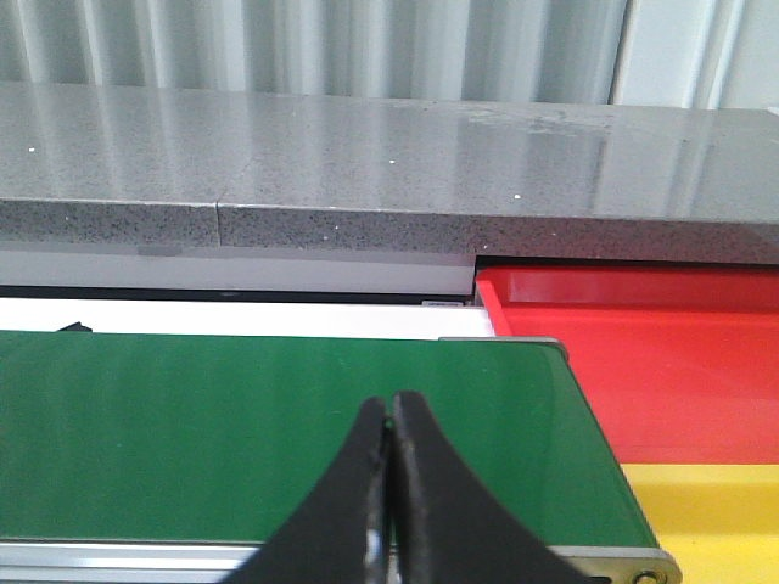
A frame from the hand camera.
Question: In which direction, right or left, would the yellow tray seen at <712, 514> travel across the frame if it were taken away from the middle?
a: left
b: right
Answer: b

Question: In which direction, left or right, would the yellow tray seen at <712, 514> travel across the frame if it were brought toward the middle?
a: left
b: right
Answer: a

